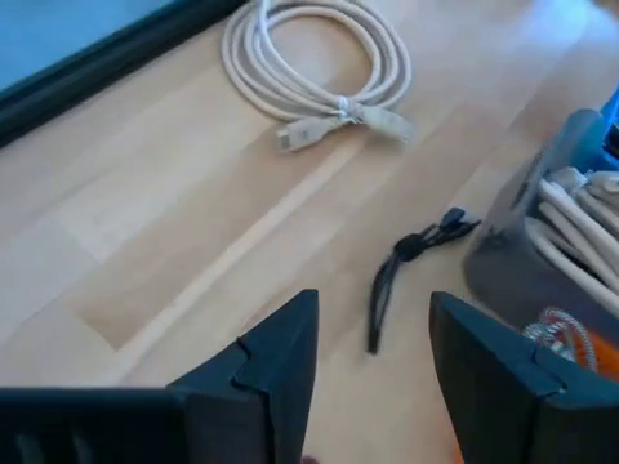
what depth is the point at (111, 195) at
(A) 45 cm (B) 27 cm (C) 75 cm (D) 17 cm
(B)

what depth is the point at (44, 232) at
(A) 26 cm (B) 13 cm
(A)

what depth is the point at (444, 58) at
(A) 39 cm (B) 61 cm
(A)

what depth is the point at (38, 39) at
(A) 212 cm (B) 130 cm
(B)

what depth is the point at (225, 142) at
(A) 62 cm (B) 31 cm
(B)

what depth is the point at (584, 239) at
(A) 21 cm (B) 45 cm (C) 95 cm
(A)

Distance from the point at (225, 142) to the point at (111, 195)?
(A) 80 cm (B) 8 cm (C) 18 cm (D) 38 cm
(B)

